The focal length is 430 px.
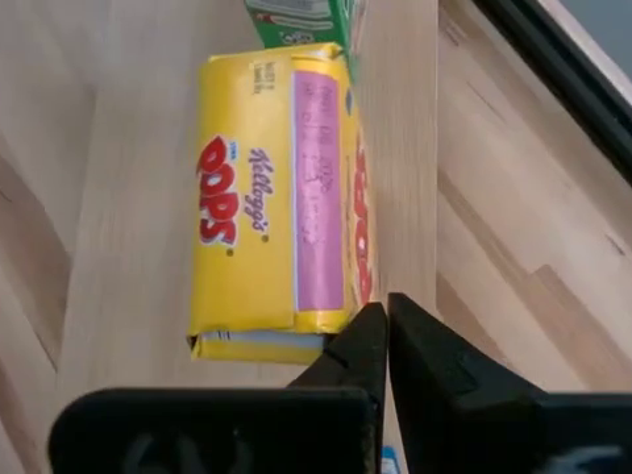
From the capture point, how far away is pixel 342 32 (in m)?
0.185

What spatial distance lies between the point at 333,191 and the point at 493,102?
204 millimetres

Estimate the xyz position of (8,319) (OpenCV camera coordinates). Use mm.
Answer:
(-201, 54, 293)

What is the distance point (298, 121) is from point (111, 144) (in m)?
0.185

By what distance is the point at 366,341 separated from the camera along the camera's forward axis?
0.076 metres

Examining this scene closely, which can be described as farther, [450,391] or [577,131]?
[577,131]

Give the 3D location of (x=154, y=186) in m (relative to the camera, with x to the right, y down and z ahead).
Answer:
(-0.088, -0.028, 0.241)

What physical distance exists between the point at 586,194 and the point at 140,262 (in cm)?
25.9

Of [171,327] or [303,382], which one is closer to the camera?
[303,382]

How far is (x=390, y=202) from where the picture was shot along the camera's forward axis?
0.711 ft

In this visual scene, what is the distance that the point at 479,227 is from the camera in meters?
0.251

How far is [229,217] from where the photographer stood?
0.101 metres

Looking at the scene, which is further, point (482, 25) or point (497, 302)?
point (482, 25)

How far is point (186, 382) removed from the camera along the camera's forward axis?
0.725 ft

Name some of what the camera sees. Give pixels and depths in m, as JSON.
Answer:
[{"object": "yellow box", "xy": [274, 198], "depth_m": 0.101}]

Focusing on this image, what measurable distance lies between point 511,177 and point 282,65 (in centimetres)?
19.4

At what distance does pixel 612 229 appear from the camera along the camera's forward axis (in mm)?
239

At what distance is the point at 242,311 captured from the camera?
0.320ft
